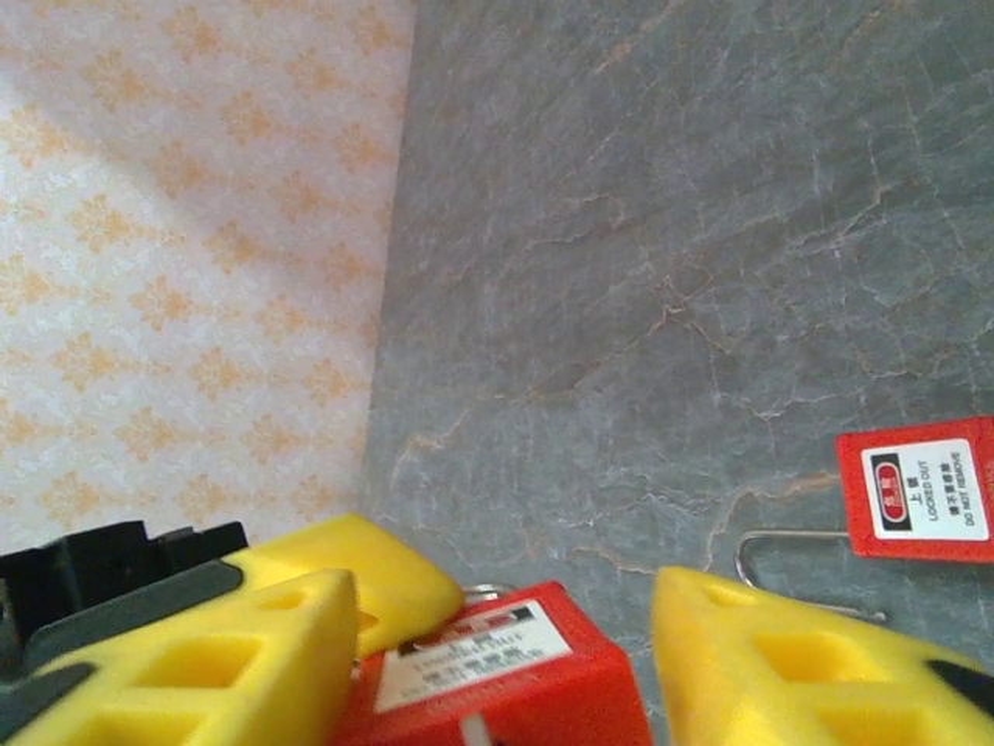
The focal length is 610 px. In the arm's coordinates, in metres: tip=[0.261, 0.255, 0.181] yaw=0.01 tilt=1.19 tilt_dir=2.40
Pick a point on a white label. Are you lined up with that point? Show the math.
White label: at (923, 485)
Spot straight below the gripper: (534, 594)
Gap right in the picture ~ -0.009 m, after correcting for the viewing angle (in raw pixels, the point is right of the landing spot)
Gap up in the picture ~ 0.020 m
Picture right, in the arm's axes = (cos(yaw), sin(yaw)) = (cos(0.01), sin(0.01)) = (1.000, 0.010)
Picture up, in the arm's axes = (-sin(yaw), cos(yaw)) = (-0.010, 1.000)
Move = gap right * picture right + gap up * picture up = -0.009 * (1.000, 0.010) + 0.020 * (-0.010, 1.000) = (-0.009, 0.020) m
Target = tip + move = (0.261, 0.255) + (-0.009, 0.020) = (0.252, 0.275) m
Distance to move = sqrt((-0.009)**2 + 0.020**2) = 0.022 m
Lined up (within 0.02 m)? 0.022 >= 0.02, so no
